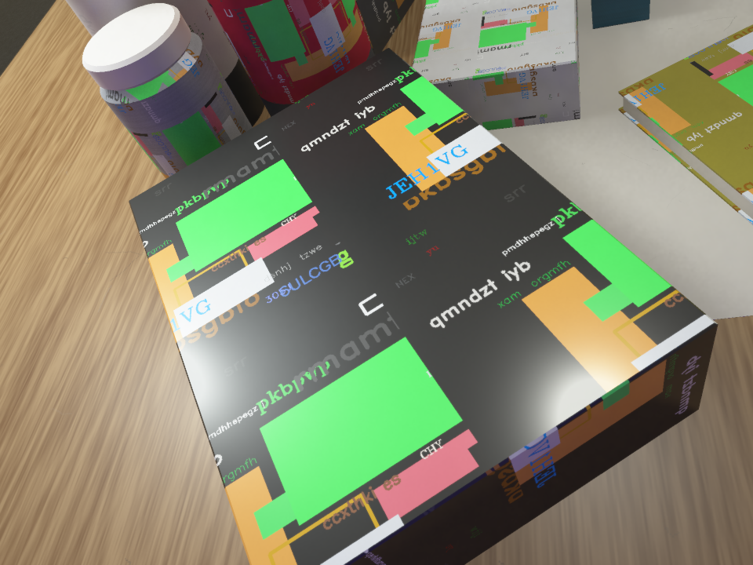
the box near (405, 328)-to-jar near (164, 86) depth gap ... 0.10 m
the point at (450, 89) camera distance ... 0.34 m
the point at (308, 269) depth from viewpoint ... 0.25 m
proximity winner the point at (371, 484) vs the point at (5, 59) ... the point at (371, 484)
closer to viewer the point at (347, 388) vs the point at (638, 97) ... the point at (347, 388)
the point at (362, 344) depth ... 0.22 m
